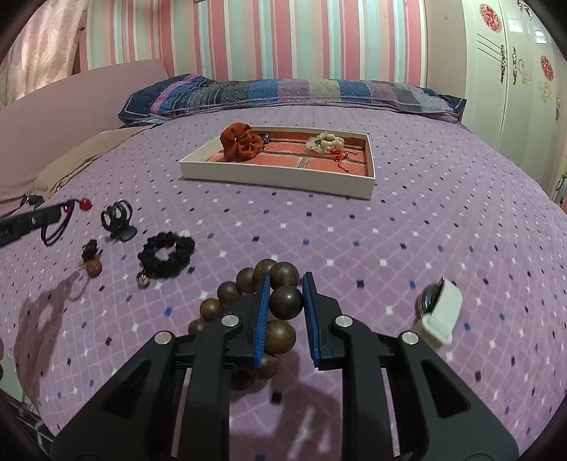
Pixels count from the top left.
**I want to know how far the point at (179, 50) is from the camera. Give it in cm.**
Depth: 132.0 cm.

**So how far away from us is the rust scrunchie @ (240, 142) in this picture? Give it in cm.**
40.0 cm.

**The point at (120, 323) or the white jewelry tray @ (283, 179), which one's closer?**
The point at (120, 323), by the look of it.

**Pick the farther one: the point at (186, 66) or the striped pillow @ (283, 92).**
The point at (186, 66).

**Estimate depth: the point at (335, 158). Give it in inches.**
16.2 in.

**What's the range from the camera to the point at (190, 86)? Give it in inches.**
The camera is 49.3 in from the point at (190, 86).

